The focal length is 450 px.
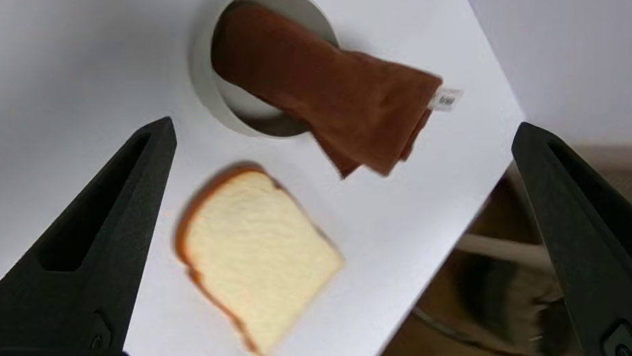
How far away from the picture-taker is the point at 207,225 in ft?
1.127

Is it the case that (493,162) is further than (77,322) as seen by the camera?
Yes

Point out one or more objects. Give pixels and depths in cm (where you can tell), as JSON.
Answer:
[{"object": "bowl", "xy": [205, 74]}, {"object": "towel", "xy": [336, 90], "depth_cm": 30.6}]

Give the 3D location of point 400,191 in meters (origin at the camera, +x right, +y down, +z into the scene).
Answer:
(0.092, 0.014, 0.494)

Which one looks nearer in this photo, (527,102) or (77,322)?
(77,322)

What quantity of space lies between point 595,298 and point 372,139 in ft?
0.711

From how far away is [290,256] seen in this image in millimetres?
385

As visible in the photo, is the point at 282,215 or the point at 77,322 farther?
the point at 282,215

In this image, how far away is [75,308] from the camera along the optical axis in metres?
0.071

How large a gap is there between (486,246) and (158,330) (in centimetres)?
140.8

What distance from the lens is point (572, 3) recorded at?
484 mm

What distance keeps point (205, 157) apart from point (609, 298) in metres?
0.317

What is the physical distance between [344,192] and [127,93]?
22.2 cm

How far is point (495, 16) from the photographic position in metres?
0.545

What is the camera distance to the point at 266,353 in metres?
0.374

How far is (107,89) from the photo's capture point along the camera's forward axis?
321 mm

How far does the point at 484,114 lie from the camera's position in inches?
22.92

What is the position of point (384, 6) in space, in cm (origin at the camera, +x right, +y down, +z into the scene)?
(7.4, -18.6, 47.9)
